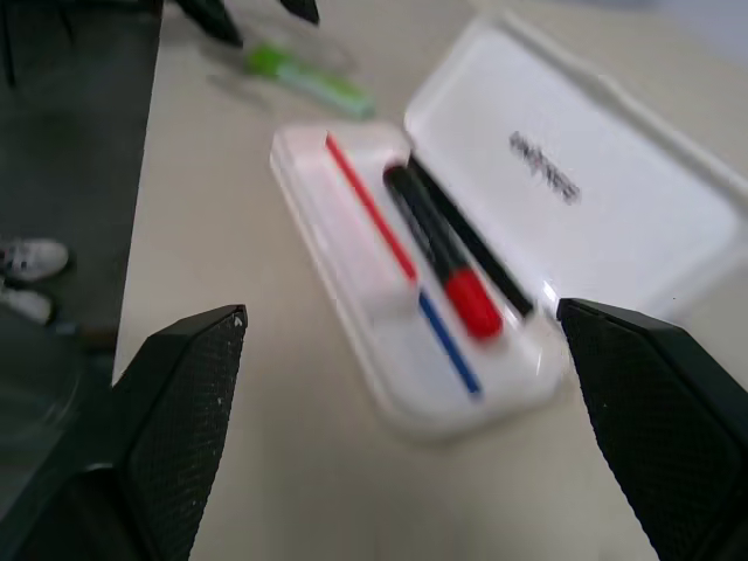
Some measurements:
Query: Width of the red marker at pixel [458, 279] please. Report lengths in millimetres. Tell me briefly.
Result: 18 millimetres wide.
